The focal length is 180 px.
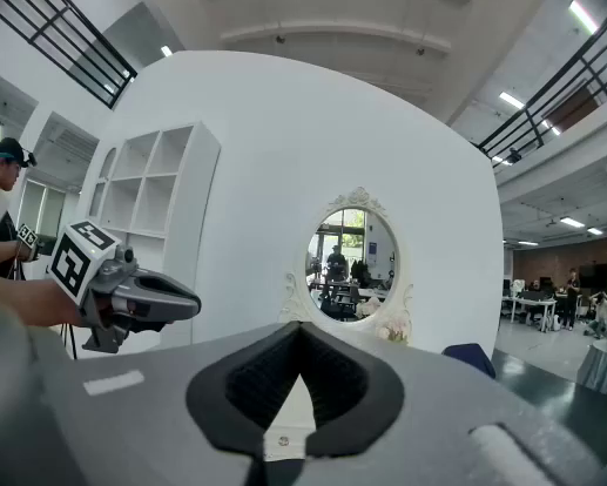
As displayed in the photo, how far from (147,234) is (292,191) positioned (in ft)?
2.60

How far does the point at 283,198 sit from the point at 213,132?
726 millimetres

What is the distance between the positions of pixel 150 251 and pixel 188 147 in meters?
0.70

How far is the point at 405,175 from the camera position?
2.737 ft

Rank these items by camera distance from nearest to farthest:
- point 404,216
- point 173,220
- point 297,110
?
point 173,220, point 404,216, point 297,110

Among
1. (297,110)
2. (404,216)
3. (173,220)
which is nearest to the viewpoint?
(173,220)

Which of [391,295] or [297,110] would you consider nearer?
[391,295]

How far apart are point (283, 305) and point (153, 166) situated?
1050 mm

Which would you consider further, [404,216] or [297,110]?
[297,110]

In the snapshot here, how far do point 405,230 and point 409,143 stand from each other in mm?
528

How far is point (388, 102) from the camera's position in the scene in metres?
0.91

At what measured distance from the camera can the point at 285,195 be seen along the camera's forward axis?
88.3 cm

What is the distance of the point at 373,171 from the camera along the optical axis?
0.85 metres

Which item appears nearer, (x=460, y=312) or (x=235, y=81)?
(x=460, y=312)

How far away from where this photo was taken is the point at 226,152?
96.1cm

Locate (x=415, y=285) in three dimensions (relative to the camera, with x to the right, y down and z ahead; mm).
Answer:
(543, 211, 775)

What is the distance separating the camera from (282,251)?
85.9 cm

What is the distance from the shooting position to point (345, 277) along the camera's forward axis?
2.795ft

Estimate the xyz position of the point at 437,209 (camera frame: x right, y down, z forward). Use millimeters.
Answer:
(713, -175, 808)

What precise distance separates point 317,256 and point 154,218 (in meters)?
0.95

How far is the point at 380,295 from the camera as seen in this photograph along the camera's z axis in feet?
2.73

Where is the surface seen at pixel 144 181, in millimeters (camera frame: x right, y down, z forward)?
(-862, -332, 741)

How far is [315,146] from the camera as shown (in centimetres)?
89.2
